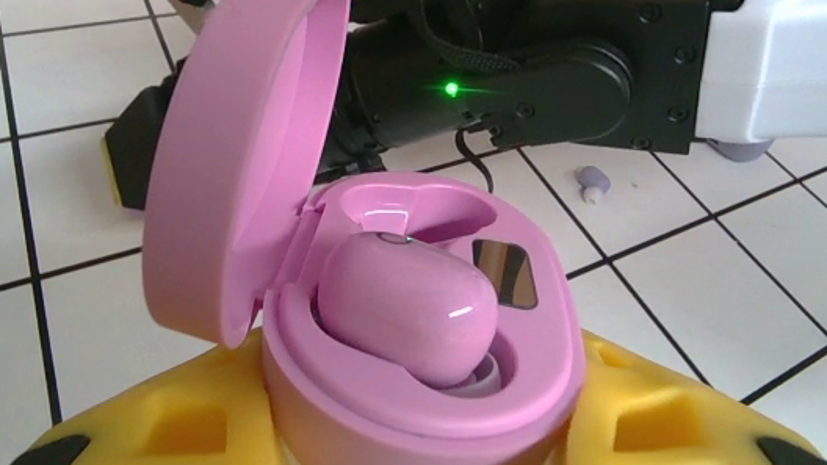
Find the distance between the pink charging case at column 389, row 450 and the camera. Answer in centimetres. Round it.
Estimated at 6 centimetres.

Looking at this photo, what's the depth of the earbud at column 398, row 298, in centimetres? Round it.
Its depth is about 7 centimetres.

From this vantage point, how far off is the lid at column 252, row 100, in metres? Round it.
Close to 0.06 metres.

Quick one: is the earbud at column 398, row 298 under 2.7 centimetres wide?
yes

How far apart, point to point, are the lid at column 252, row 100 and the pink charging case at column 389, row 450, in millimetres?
roughly 37 millimetres

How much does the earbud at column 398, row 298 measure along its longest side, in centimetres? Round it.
close to 2 centimetres

